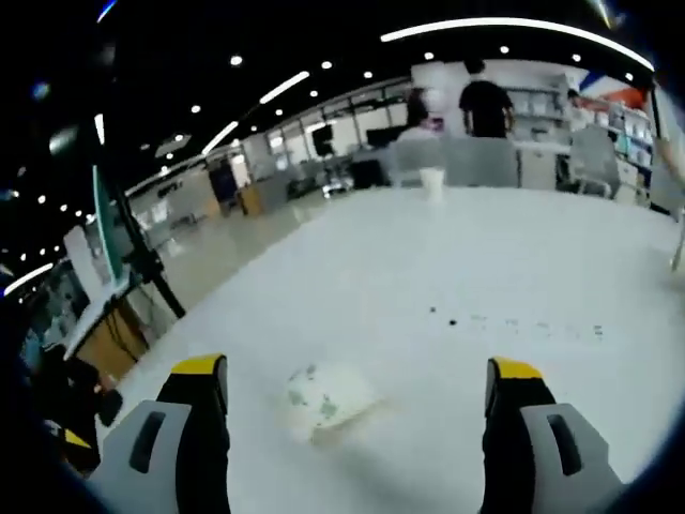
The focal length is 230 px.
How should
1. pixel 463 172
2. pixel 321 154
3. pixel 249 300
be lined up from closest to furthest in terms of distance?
pixel 249 300
pixel 463 172
pixel 321 154

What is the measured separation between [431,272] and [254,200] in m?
5.07

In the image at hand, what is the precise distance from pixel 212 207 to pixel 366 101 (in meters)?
4.67

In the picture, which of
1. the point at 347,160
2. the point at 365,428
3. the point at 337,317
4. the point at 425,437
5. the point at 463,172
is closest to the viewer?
the point at 425,437

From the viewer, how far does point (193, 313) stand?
16.07 inches

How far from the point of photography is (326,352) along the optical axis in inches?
10.03

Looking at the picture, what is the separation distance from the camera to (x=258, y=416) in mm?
187

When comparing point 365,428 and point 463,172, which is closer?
point 365,428

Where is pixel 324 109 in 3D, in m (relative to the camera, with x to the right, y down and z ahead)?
(-0.722, -3.691, 4.670)

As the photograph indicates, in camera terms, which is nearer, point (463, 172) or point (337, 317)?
point (337, 317)

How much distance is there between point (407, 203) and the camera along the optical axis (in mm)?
659

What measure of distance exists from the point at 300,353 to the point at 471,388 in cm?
20.0

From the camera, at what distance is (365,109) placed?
4477 mm

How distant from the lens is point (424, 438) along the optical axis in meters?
0.14

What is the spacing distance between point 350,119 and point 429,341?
564.2 centimetres

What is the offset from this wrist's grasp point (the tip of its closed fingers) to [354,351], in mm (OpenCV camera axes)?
(-11, 51, 119)

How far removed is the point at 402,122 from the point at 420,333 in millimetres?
5323

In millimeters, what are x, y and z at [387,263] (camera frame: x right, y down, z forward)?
(59, 7, 393)

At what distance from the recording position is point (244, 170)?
4.97 meters

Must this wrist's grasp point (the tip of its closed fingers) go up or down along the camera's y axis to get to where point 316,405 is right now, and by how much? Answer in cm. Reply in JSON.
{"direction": "down", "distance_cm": 5.5}

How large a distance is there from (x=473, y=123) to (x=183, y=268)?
4.76 m

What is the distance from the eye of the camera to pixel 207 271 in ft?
9.81

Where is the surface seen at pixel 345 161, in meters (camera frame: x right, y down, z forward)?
(-0.214, -2.340, 5.031)

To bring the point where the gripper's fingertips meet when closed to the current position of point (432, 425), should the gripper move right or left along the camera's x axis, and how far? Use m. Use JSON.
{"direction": "right", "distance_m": 0.056}

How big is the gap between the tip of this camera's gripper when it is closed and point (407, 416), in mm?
98

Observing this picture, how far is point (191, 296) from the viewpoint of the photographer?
2.42m

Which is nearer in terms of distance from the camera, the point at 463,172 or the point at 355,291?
the point at 355,291
